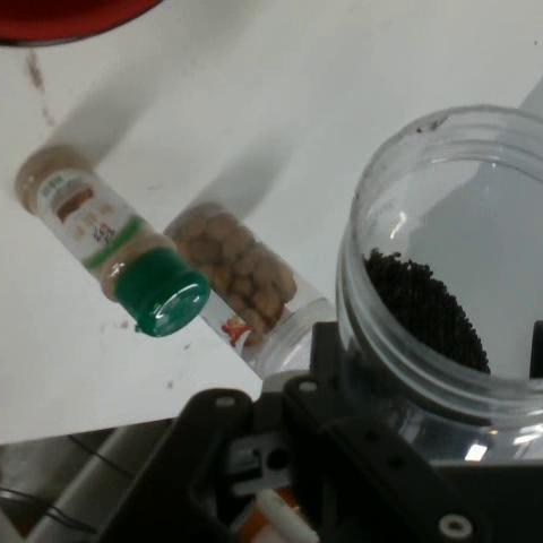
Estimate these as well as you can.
the jar near (137, 266) observed depth: 11 in
the red bowl observed depth: 8 in
the jar near (137, 266) maximum length: 4 in
spatial distance the red bowl near (1, 22) to the jar near (137, 266): 5 in
